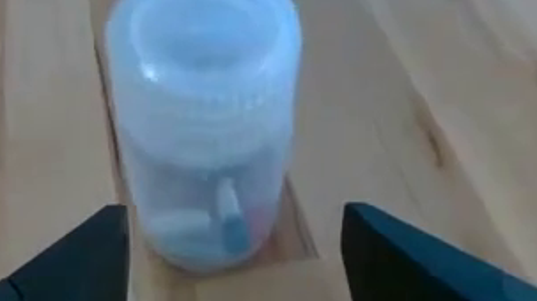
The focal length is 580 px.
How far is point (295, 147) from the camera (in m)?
0.150
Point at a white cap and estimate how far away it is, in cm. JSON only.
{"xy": [204, 29], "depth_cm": 9.4}
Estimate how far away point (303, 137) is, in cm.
15.2
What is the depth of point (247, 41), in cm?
9.1
